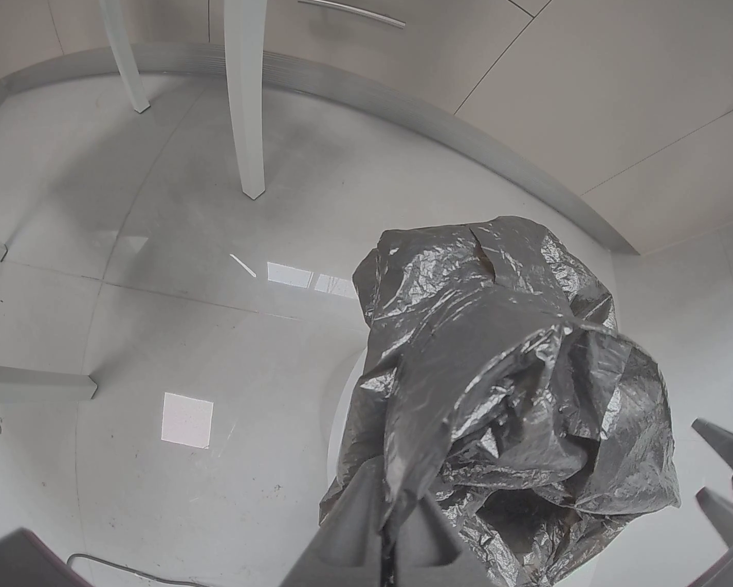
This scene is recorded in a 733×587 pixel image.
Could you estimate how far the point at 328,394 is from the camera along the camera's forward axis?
0.34 meters

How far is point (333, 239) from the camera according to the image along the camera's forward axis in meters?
0.41

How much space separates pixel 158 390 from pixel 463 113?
25.65 inches

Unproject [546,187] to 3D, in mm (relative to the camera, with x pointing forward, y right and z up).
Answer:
(587, 460, 289)

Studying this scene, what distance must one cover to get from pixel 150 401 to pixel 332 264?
0.32 meters

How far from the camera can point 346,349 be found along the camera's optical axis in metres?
0.37

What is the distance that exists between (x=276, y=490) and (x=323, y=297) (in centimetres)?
27.4

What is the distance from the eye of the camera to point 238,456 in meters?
0.28

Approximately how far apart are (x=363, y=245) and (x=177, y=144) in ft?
1.23

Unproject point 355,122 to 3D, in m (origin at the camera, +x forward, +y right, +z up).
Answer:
(0.502, -0.026, 0.351)

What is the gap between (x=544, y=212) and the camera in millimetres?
633

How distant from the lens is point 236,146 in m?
0.30

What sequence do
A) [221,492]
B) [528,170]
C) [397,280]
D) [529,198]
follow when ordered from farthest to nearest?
1. [529,198]
2. [528,170]
3. [221,492]
4. [397,280]

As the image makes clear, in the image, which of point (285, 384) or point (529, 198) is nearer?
point (285, 384)

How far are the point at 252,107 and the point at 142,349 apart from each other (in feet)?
1.05

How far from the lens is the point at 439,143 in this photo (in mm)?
563

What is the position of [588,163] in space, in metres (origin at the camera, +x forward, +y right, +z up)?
(0.432, 0.461, 0.291)

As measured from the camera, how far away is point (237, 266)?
35.9cm

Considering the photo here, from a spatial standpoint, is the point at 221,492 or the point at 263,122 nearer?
the point at 221,492

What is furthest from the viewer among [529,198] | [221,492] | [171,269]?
[529,198]

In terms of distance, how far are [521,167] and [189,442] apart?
826mm

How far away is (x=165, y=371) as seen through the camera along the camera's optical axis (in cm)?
28.9

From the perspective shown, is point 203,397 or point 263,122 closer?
point 203,397
